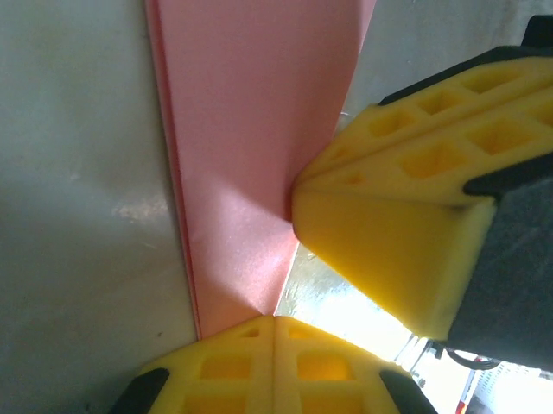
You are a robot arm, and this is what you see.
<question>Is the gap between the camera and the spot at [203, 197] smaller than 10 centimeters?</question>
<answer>yes</answer>
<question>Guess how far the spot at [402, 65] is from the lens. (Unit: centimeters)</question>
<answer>10.8 centimeters</answer>
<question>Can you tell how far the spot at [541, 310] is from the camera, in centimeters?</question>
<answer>6.1 centimeters</answer>
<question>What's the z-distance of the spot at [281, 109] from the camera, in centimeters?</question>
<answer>7.1 centimeters</answer>
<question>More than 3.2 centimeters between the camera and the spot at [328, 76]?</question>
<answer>yes</answer>
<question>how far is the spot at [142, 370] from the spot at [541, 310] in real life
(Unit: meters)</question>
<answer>0.075 meters</answer>
